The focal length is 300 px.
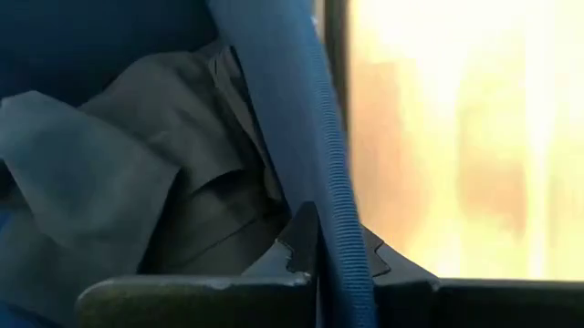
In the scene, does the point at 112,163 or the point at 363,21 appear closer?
the point at 112,163

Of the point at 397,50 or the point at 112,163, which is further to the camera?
the point at 397,50

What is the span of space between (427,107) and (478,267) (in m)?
0.13

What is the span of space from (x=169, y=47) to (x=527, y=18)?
0.921 ft

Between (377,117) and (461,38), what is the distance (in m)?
0.09

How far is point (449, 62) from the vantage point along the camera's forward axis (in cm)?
23.6

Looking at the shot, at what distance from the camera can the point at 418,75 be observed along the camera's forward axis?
251 millimetres

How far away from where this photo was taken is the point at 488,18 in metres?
0.22

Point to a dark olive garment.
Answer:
[137,182]

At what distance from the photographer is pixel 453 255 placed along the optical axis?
0.24m

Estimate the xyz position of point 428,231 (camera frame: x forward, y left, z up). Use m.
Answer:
(0.248, -0.113, -0.055)

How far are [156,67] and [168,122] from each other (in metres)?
0.06

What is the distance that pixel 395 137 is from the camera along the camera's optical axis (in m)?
0.26

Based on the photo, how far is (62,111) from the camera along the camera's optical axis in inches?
7.54

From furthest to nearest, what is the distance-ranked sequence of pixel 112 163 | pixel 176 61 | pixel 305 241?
pixel 176 61 → pixel 112 163 → pixel 305 241

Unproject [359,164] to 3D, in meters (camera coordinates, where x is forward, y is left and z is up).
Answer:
(0.284, -0.062, 0.002)

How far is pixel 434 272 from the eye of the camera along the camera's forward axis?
24.5 centimetres

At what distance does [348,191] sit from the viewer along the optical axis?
7.1cm
